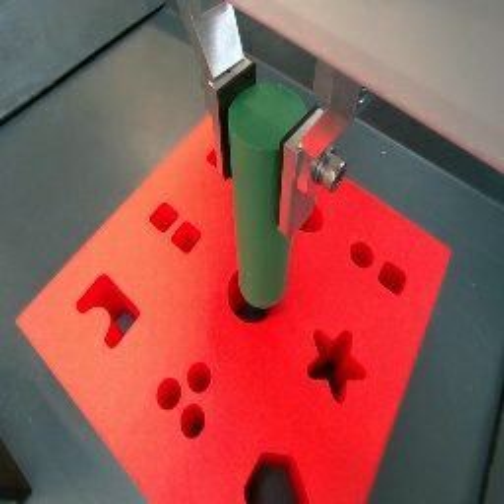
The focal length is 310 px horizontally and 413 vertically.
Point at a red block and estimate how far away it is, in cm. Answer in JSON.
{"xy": [140, 327], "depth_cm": 20.7}
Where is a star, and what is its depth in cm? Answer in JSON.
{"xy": [335, 363], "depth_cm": 23.1}
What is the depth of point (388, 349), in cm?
20.3
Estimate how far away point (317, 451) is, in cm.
17.7
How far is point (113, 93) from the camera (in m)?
0.385
